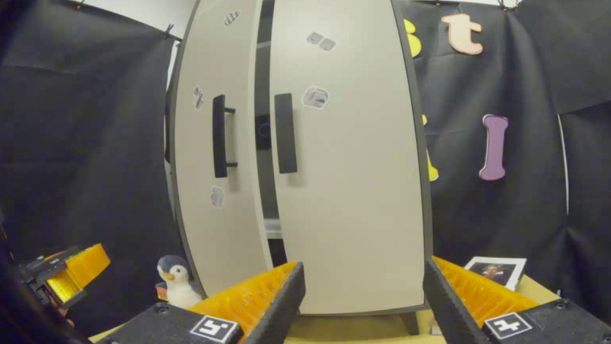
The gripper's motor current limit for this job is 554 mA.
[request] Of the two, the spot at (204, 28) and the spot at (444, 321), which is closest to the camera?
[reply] the spot at (444, 321)
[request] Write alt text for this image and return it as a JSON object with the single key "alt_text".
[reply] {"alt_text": "A white cabinet with dark handles stands in front of black curtains, with a toy penguin beside it and orange gripper fingers in the foreground."}
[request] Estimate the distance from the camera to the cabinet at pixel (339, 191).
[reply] 40.9 cm
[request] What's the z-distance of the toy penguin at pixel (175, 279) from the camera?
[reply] 44.7 cm
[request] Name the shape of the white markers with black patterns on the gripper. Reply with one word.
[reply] Square
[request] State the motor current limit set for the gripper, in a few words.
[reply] 554 mA
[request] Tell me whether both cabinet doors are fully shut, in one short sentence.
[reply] No, there is a gap between the doors.
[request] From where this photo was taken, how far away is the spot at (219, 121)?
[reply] 41.6 cm
